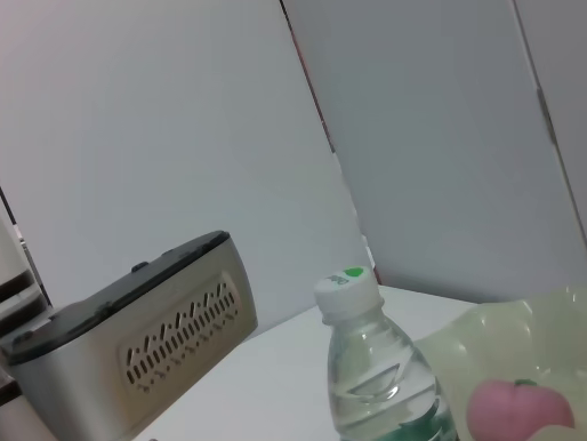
Please estimate how far the green fruit plate seen at (569, 327) lies from the pink peach seen at (517, 413).
approx. 13.6 cm
depth from camera for the green fruit plate seen at (569, 327)
approx. 54.3 cm
Estimate depth: the pink peach seen at (517, 413).
approx. 43.5 cm
